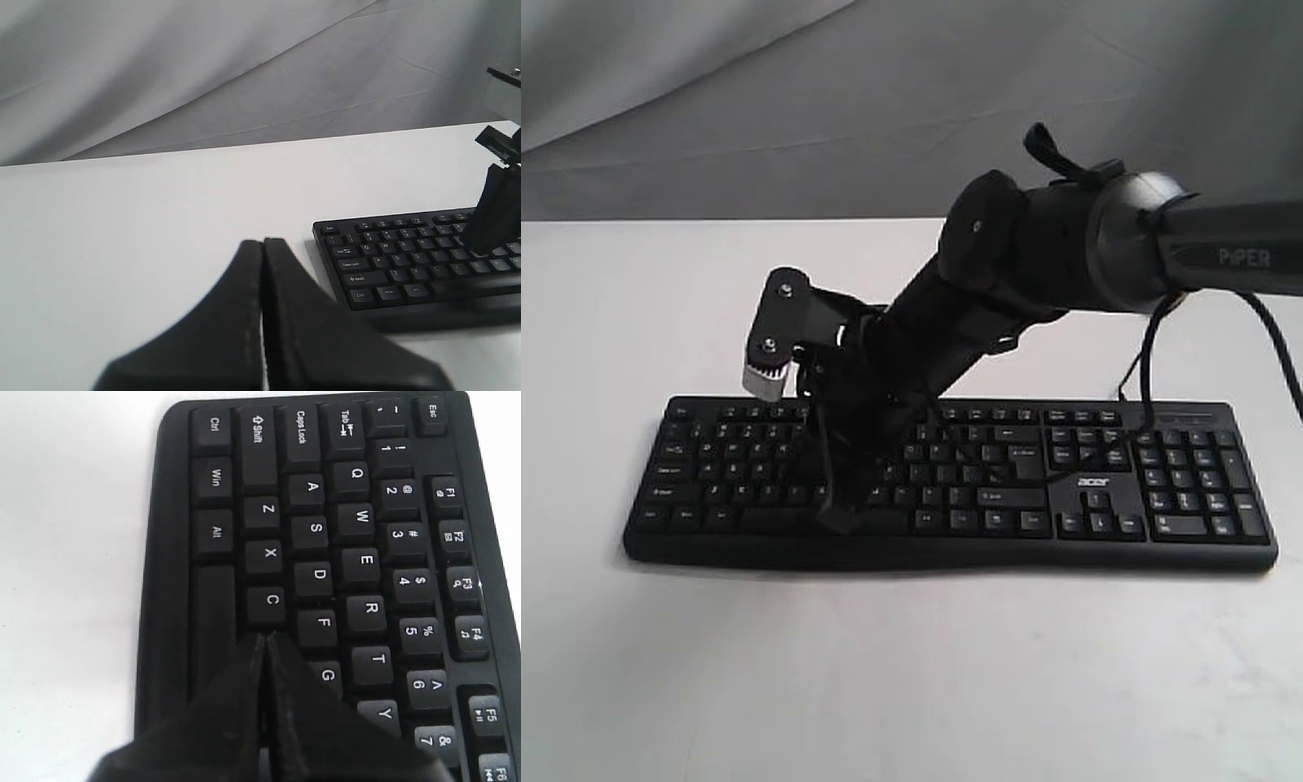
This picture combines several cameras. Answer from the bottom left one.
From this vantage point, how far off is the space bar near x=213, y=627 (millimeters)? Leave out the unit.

151

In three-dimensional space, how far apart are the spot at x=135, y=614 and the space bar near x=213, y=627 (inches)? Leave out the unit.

1.5

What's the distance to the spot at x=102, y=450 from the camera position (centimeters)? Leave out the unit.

18.4

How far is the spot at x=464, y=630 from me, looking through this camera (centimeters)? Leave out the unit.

14.9

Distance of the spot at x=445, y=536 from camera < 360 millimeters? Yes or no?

yes

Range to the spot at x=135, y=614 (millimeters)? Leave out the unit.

166

